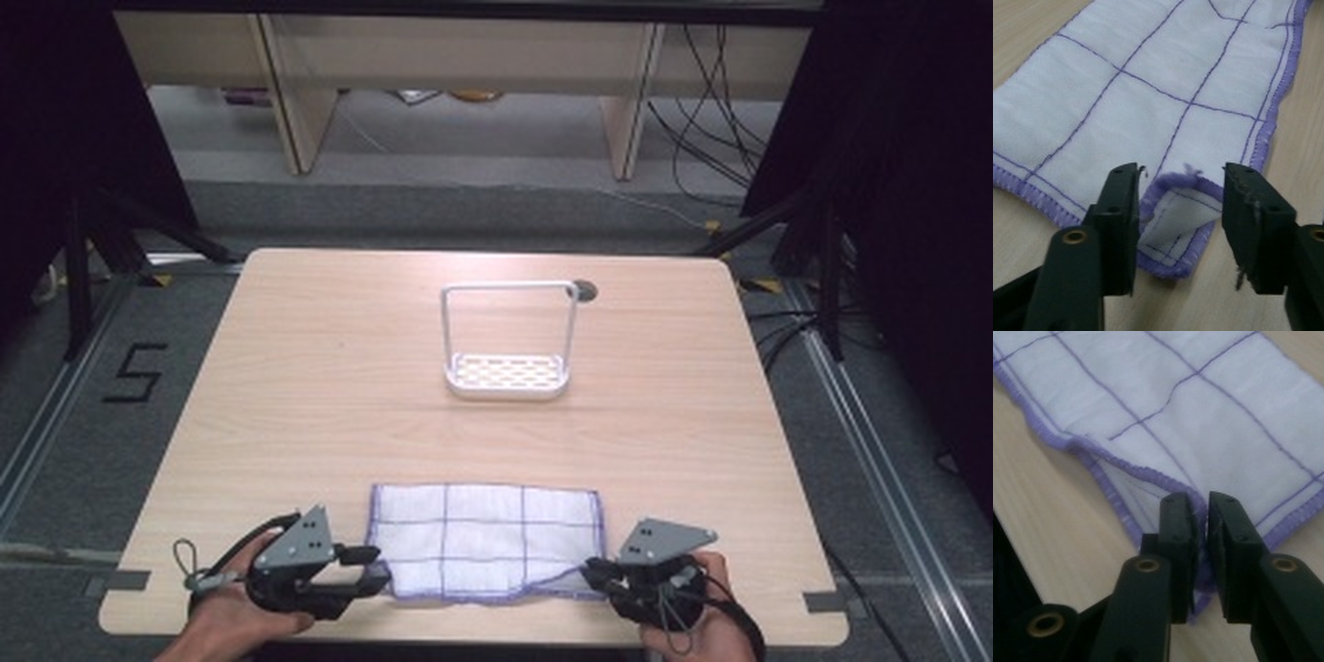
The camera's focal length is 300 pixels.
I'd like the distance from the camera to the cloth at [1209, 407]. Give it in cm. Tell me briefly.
I'd say 16.5 centimeters.

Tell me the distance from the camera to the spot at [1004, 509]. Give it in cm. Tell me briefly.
Somewhere near 14.6 centimeters.

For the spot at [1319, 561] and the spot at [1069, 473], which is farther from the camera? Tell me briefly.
The more distant is the spot at [1069, 473].

